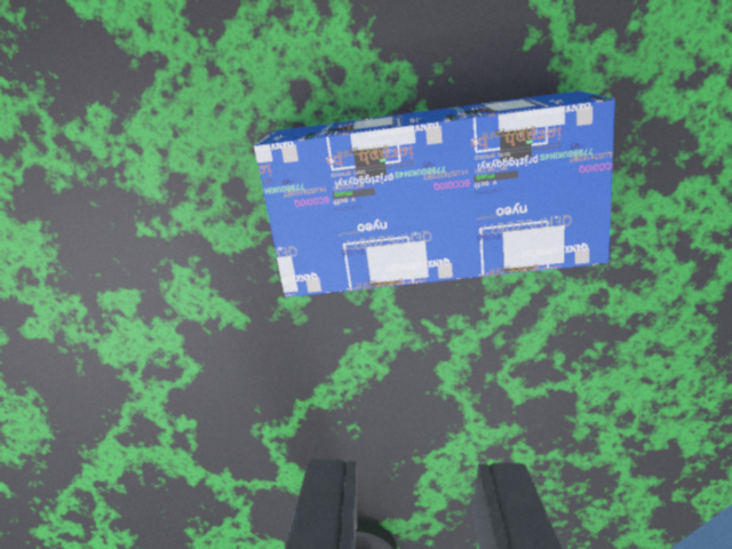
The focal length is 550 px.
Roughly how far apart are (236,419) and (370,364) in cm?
15.2

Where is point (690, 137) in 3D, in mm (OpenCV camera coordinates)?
(258, -109, 439)

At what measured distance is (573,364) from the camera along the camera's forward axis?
52.1cm

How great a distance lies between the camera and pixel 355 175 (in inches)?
15.24

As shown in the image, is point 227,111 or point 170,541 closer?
point 227,111

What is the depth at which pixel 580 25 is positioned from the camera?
411mm

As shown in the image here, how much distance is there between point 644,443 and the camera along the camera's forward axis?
1.814ft

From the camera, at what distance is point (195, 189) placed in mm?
469

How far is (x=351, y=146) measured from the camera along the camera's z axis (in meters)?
0.380

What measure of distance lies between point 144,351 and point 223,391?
0.085 m

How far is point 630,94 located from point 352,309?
0.289m

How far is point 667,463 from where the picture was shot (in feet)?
1.843

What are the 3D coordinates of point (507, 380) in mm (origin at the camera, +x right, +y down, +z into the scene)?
(136, 102, 531)

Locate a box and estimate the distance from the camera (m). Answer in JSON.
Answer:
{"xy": [440, 193], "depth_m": 0.390}

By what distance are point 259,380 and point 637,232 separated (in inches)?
14.61

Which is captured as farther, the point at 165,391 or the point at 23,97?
the point at 165,391

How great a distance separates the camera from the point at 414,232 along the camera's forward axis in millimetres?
402

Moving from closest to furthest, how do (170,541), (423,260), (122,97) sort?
1. (423,260)
2. (122,97)
3. (170,541)
